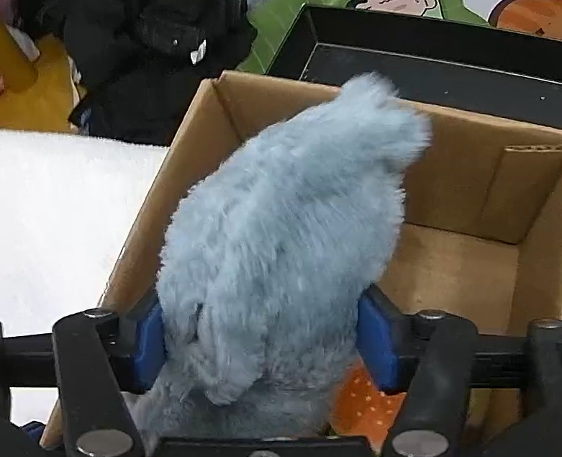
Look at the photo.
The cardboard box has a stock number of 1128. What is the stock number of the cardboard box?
The cardboard box's stock number is 1128.
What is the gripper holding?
A fluffy grey-blue plush toy
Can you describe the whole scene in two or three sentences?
A fluffy grey-blue plush toy is between the blue-padded jaws of a black gripper, above an open cardboard box with an orange, light-spotted item partly visible. The box is next to a white surface, with a black tray behind it. Dark fabric items and a colourful cartoon-like print are in the background.
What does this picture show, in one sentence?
A gripper with blue pads holds a fluffy grey-blue plush toy over an open cardboard box.
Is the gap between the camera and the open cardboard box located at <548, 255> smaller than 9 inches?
Yep
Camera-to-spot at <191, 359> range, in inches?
About 4.9 inches
